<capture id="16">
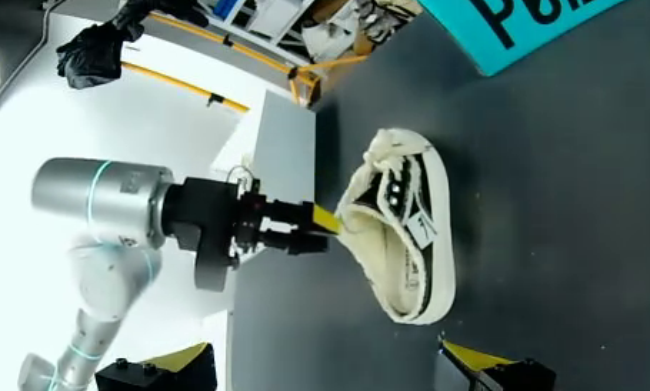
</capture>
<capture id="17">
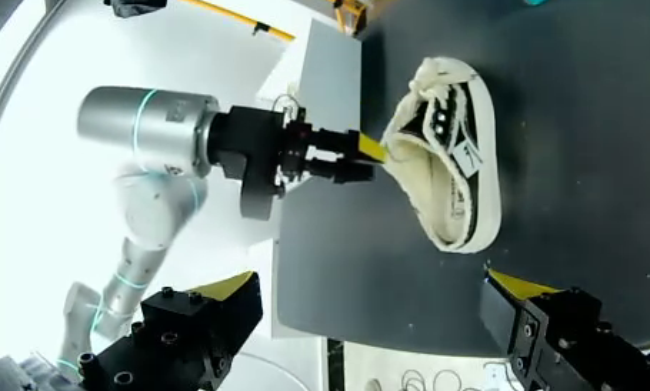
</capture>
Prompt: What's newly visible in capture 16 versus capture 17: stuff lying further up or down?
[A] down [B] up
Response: B

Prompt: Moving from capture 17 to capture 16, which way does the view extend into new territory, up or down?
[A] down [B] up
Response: B

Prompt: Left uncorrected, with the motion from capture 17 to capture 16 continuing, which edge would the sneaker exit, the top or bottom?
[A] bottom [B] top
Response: A

